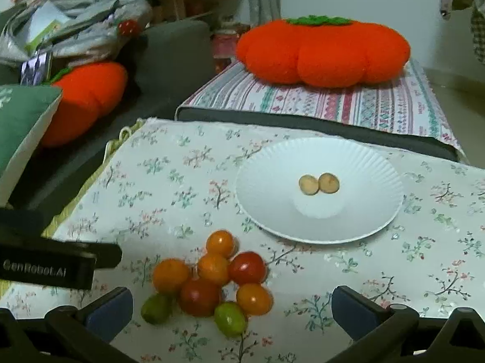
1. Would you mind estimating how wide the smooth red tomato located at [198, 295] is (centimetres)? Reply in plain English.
Somewhere near 3.9 cm.
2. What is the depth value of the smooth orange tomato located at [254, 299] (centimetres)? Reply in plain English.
Approximately 28.4 cm.
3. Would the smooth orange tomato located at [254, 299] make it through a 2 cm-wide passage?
no
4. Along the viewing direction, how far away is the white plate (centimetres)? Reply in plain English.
I'd estimate 36.0 cm.
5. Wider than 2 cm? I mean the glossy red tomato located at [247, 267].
yes
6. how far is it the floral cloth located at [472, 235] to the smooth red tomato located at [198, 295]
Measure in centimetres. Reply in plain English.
35.3 cm
